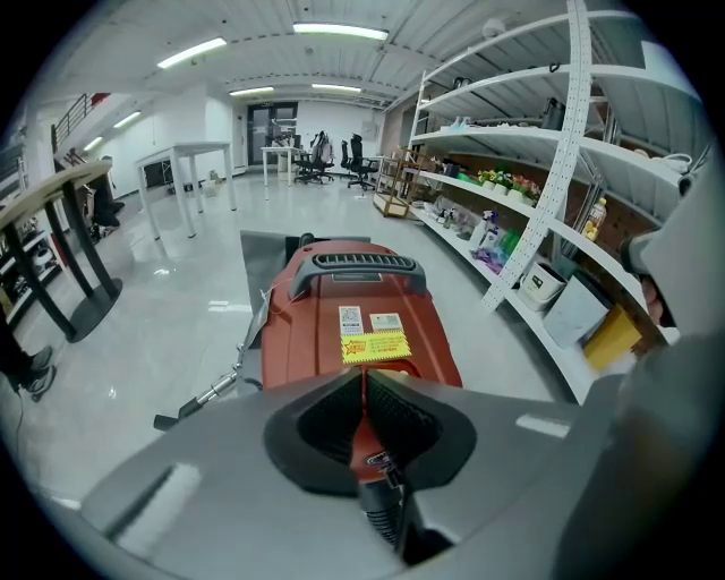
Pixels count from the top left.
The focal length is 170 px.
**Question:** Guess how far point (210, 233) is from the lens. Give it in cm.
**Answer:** 113.1 cm.

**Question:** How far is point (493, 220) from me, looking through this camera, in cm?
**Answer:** Depth: 102.2 cm.

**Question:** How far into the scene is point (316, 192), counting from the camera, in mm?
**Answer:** Roughly 2747 mm.

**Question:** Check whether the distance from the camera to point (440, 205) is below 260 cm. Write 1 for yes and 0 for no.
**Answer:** 1

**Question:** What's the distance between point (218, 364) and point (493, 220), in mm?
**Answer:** That's roughly 1724 mm.

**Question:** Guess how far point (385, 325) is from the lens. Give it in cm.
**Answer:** Depth: 15.6 cm.

